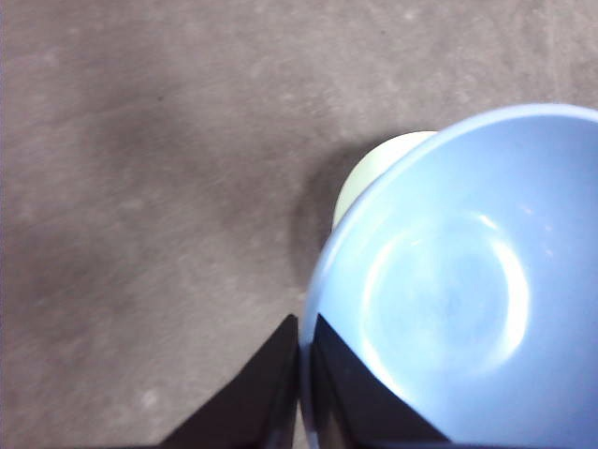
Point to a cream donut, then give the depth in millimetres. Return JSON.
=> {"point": null, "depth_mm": null}
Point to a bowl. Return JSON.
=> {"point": [467, 299]}
